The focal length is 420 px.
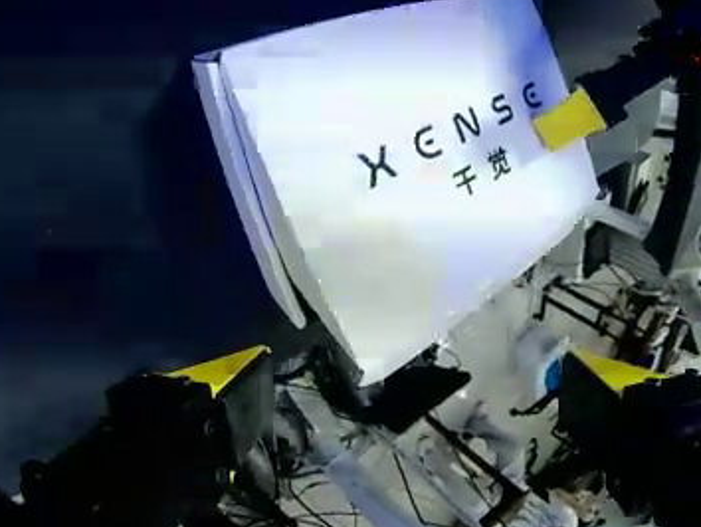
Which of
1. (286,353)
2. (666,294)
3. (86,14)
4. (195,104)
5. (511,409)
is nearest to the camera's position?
(86,14)

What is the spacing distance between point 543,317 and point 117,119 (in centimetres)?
260.9

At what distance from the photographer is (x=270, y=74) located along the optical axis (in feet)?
0.475

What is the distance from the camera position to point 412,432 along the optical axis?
2.133 m

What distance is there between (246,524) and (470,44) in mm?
1406

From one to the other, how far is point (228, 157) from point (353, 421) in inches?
46.59

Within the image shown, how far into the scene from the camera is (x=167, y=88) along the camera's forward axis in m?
0.166

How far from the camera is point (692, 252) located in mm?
1440

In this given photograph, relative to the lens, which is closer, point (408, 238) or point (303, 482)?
point (408, 238)

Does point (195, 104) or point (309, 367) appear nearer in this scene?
point (195, 104)

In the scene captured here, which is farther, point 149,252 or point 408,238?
point 149,252

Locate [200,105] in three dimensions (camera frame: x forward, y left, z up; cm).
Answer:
(17.8, 7.3, 7.1)

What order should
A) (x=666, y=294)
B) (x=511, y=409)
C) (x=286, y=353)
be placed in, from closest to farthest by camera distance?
1. (x=286, y=353)
2. (x=666, y=294)
3. (x=511, y=409)

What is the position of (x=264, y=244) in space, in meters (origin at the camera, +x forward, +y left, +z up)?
(0.184, 0.038, 0.008)

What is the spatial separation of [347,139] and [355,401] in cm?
112.7

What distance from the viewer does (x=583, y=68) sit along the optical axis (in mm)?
332

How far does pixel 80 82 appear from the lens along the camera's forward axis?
5.59 inches

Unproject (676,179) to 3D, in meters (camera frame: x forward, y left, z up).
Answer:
(0.982, -0.994, 0.232)

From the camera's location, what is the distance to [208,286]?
226 mm

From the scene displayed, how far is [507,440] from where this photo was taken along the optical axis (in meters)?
2.333

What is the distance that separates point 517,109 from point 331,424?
1121mm

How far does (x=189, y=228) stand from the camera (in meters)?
0.205

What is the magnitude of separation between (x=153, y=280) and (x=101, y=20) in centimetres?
12.9
